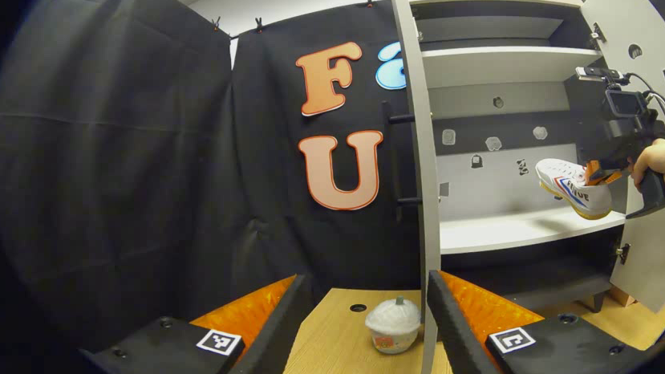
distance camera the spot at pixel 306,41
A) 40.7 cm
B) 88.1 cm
B

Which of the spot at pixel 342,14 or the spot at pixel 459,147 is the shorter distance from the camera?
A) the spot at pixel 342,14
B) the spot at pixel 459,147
B

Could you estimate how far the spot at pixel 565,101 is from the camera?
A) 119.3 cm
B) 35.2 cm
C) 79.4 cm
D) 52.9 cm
D

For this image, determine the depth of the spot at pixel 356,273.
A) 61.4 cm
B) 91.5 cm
B

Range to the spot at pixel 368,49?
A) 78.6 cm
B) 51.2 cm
A

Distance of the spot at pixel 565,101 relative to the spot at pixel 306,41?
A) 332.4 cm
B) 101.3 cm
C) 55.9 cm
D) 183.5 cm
B

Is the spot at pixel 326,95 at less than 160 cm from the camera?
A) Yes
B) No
A

